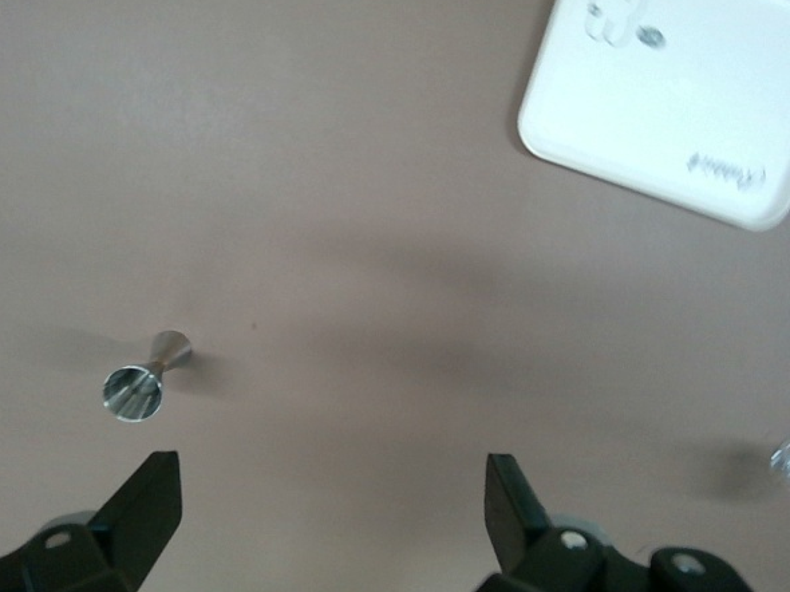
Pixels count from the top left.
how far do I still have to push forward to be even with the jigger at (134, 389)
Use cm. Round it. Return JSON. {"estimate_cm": 26}
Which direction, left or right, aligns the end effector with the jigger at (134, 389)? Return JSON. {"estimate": "left"}
